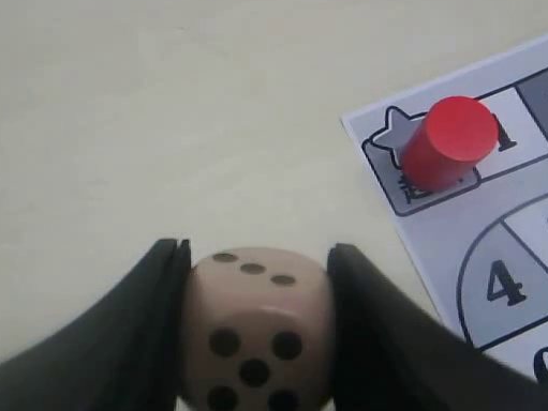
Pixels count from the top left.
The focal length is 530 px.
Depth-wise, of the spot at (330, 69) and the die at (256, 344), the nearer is the die at (256, 344).
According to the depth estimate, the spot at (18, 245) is 29.8 cm from the camera.
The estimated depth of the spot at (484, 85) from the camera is 31.4 cm.
